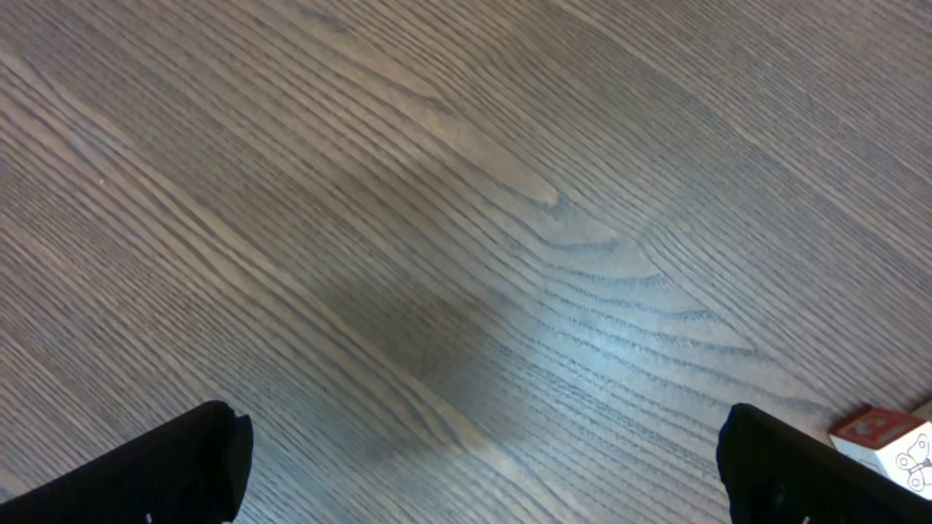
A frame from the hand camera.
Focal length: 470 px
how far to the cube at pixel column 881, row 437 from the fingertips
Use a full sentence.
The cube at pixel column 881, row 437 lies roughly 24.3 cm from the fingertips.
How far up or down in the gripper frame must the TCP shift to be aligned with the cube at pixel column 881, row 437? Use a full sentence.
The up/down move of the end effector in its own frame that lines it up with the cube at pixel column 881, row 437 is 10.2 cm down.
